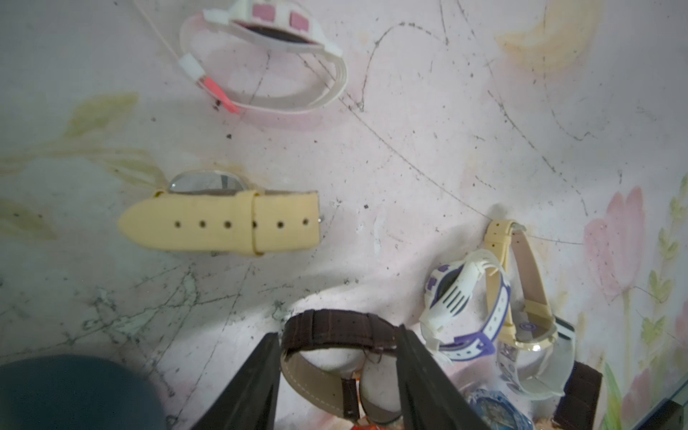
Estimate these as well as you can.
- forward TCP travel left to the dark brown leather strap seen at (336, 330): 12 mm
